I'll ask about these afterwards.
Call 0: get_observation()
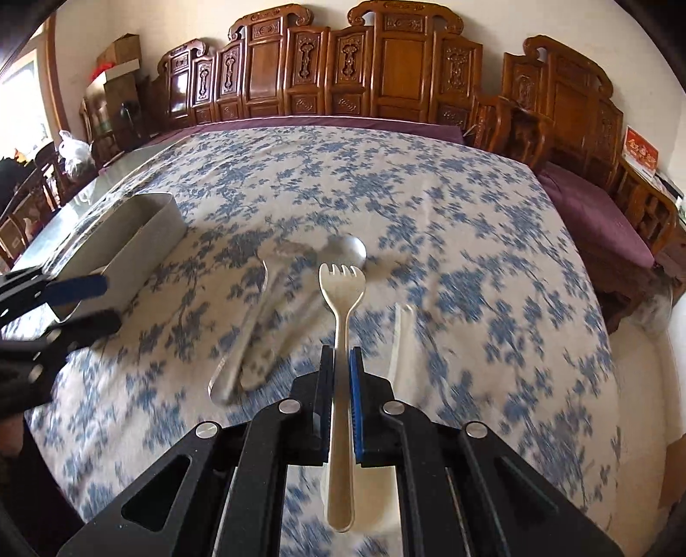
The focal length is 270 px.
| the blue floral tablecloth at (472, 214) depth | 31.9cm |
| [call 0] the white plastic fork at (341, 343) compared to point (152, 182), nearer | The white plastic fork at (341, 343) |
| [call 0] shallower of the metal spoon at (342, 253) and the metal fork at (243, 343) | The metal fork |
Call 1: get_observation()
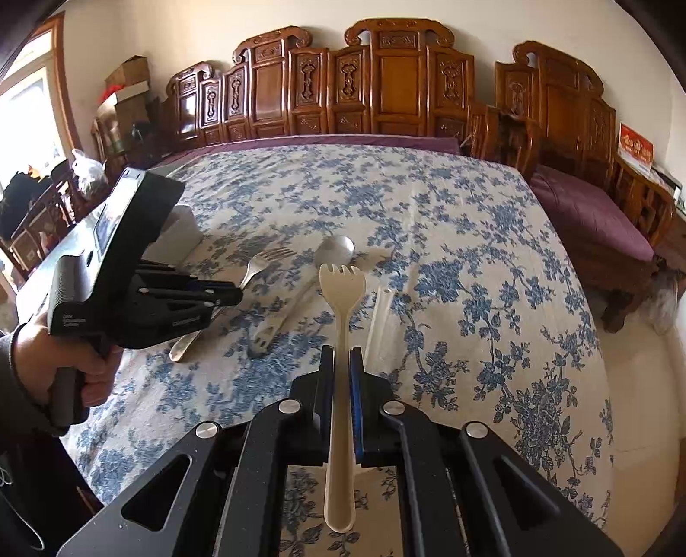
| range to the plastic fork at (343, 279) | 17.0cm |
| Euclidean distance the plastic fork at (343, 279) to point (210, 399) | 14.9cm |
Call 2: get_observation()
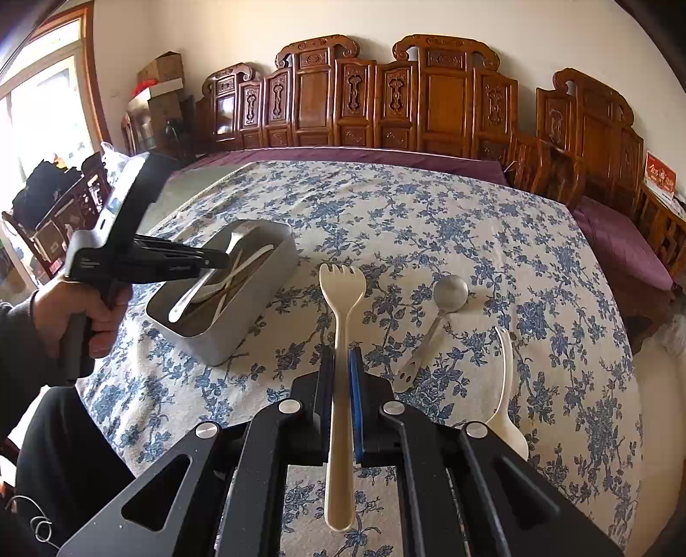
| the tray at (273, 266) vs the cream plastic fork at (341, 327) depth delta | 17.6cm |
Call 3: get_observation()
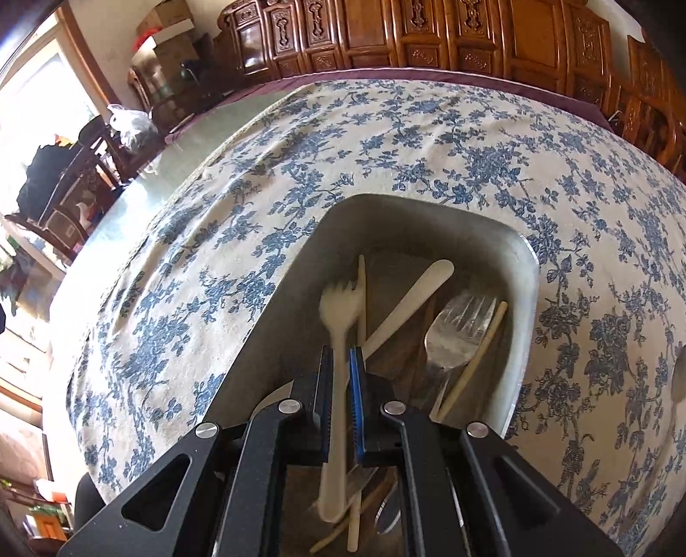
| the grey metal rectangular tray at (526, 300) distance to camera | 11.2cm |
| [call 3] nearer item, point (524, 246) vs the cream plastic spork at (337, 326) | Point (524, 246) |
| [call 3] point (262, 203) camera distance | 27.1cm |
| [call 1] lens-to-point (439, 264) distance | 28.3cm |
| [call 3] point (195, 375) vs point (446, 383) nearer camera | Point (446, 383) |
